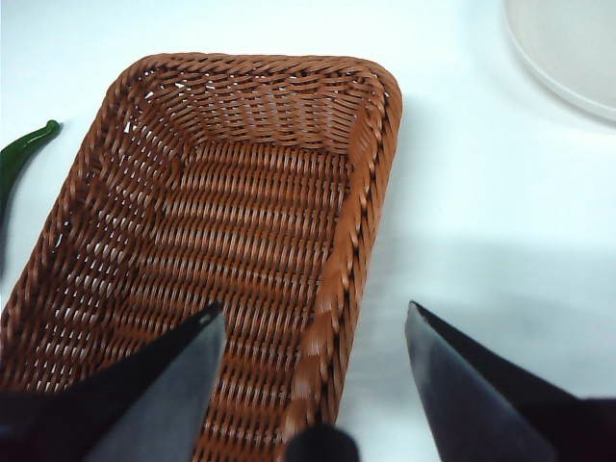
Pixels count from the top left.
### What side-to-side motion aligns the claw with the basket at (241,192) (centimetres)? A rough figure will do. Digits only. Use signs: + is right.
-5

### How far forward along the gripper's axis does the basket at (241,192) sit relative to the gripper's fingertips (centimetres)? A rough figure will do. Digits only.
18

